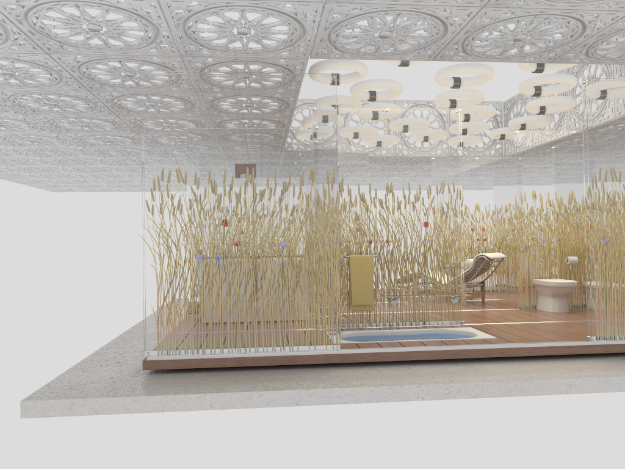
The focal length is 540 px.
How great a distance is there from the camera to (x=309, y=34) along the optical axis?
462 centimetres

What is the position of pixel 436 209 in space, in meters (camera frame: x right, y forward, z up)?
(1.48, 6.48, 0.30)

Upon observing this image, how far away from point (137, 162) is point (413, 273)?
300 inches

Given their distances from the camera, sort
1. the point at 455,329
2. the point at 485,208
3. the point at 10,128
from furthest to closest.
the point at 485,208 > the point at 10,128 > the point at 455,329

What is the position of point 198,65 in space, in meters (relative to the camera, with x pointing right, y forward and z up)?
(-1.14, 5.41, 1.69)

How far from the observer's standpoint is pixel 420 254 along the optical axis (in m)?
6.45

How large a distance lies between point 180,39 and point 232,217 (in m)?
1.61

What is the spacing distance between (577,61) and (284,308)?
3.81 m

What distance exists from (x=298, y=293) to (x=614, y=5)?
11.4ft

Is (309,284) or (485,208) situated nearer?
(309,284)

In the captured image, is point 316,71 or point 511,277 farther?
point 511,277

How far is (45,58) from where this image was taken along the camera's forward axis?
515cm

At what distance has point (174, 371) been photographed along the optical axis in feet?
16.5

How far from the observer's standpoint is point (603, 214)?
5.36m

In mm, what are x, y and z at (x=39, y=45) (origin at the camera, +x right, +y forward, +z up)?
(-2406, 4779, 1668)

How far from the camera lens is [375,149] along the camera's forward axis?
253 inches

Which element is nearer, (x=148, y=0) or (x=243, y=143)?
(x=148, y=0)

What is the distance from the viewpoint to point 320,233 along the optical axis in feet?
16.7

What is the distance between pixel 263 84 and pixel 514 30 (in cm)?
224

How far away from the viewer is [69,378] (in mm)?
4828

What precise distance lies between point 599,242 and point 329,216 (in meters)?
2.70

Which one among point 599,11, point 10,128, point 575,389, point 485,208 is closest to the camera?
point 599,11

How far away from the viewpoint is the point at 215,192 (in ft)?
16.4
